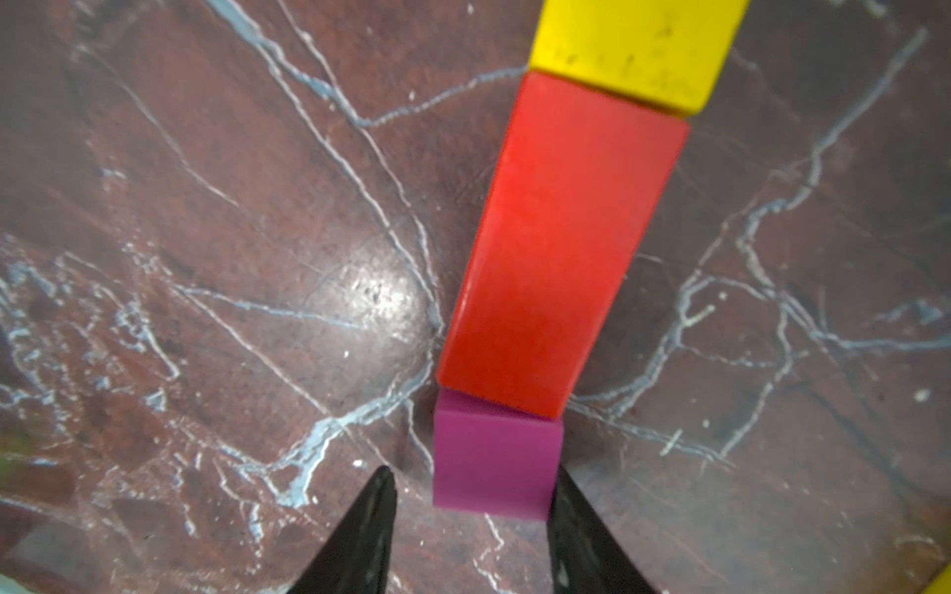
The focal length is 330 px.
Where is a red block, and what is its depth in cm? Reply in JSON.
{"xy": [589, 151], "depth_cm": 5.8}
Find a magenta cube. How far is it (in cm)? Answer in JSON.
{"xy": [497, 444], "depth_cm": 7.6}
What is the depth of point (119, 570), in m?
0.134
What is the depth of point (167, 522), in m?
0.122
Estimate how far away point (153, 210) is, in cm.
8.5
